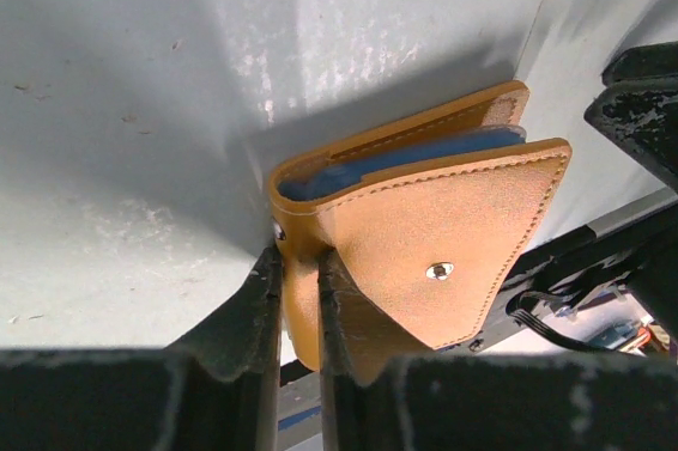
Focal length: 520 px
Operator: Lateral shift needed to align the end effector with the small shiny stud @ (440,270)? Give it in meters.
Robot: Probably 0.041 m to the right.
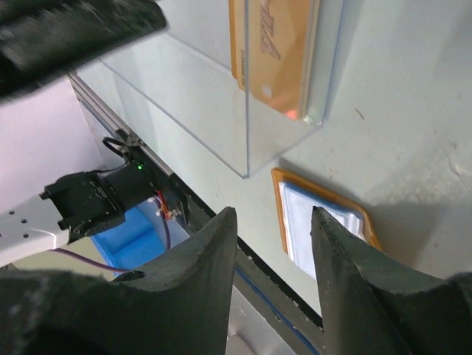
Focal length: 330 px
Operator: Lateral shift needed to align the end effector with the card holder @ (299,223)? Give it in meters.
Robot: Probably 0.020 m to the right.
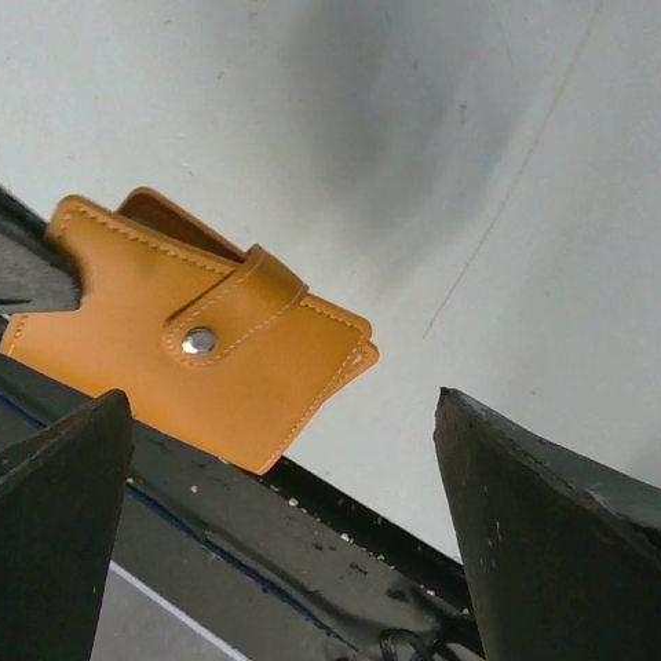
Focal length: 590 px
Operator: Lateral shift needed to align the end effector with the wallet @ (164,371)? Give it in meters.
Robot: Probably 0.038 m to the left.
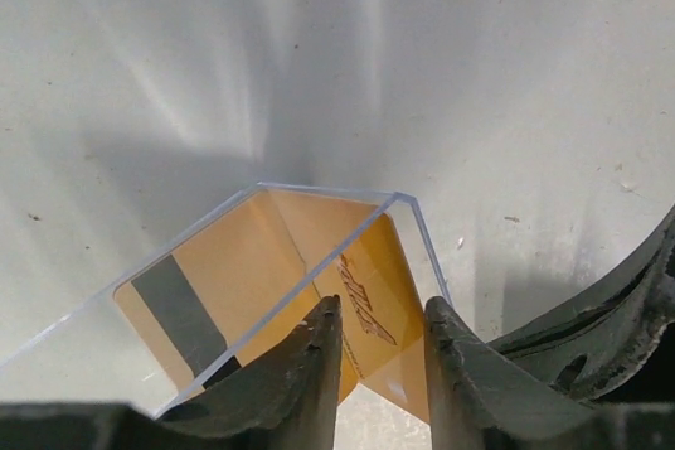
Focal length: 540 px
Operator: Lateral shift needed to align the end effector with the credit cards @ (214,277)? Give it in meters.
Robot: Probably 0.051 m to the left.
